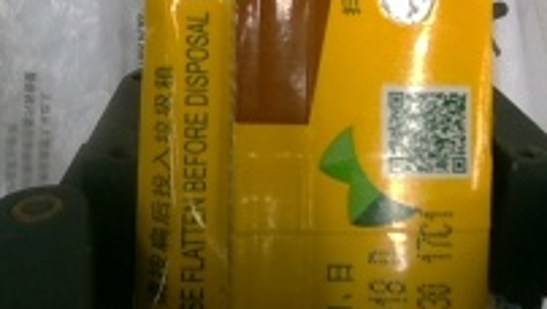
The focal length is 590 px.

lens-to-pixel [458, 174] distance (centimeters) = 7.0
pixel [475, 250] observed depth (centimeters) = 7.2
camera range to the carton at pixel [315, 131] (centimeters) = 6.8
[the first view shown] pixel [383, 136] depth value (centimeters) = 6.9
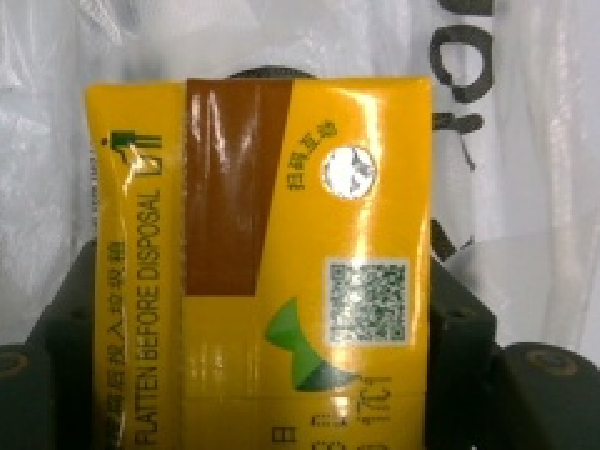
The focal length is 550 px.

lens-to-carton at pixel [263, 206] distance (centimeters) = 6.7
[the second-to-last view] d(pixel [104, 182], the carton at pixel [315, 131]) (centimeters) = 2.7
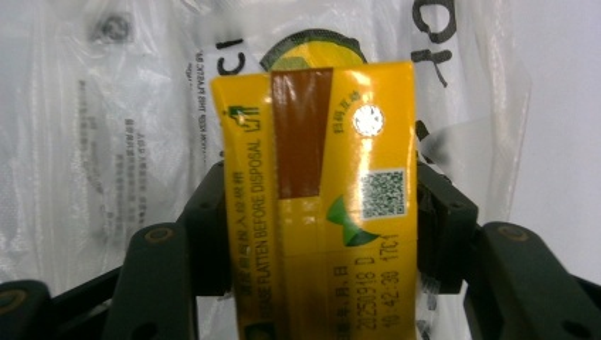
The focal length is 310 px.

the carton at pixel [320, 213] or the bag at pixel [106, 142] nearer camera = carton
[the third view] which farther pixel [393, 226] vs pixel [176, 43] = pixel [176, 43]
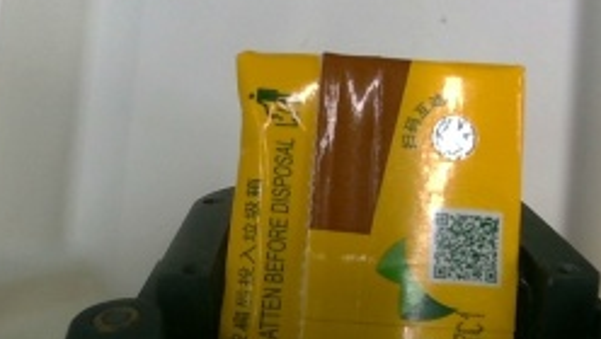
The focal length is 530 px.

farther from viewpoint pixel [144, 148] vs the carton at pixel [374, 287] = pixel [144, 148]
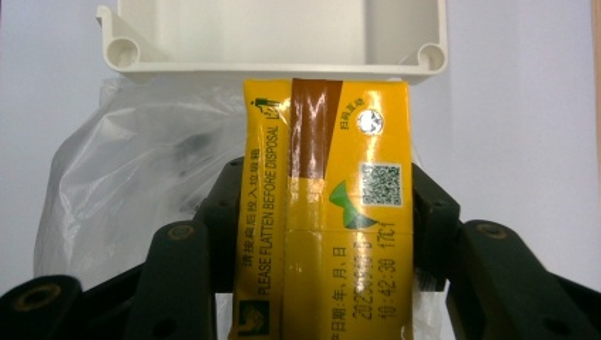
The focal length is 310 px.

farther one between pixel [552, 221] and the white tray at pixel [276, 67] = pixel [552, 221]
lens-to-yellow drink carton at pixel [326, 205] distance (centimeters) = 7.1
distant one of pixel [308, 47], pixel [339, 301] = pixel [308, 47]
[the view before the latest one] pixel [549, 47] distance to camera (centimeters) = 18.6
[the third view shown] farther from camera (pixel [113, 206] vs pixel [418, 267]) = pixel [113, 206]
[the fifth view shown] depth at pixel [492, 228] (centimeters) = 7.1
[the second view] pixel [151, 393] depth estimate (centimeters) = 6.7
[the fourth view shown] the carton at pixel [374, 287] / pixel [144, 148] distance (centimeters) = 13.4
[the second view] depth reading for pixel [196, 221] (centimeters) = 6.5
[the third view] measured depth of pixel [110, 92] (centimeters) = 15.2
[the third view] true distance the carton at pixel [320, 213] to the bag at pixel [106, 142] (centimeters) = 13.3
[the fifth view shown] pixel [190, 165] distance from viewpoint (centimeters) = 20.7
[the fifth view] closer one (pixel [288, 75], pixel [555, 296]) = pixel [555, 296]
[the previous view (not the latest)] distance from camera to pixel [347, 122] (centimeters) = 7.2
